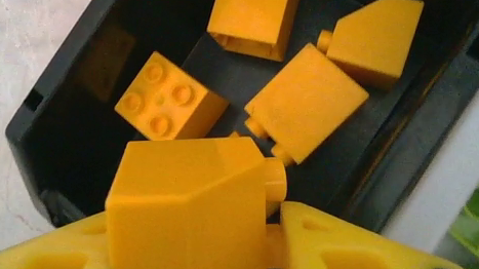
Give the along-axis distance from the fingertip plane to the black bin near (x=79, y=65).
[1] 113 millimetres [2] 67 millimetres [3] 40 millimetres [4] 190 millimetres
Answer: [2]
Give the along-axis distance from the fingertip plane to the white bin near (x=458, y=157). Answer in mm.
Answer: 15 millimetres
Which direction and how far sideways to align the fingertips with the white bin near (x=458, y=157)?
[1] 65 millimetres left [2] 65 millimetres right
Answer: [2]
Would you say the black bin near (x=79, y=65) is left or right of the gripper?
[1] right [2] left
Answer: [2]
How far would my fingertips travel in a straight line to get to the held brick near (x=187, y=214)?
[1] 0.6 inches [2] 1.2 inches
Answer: [2]
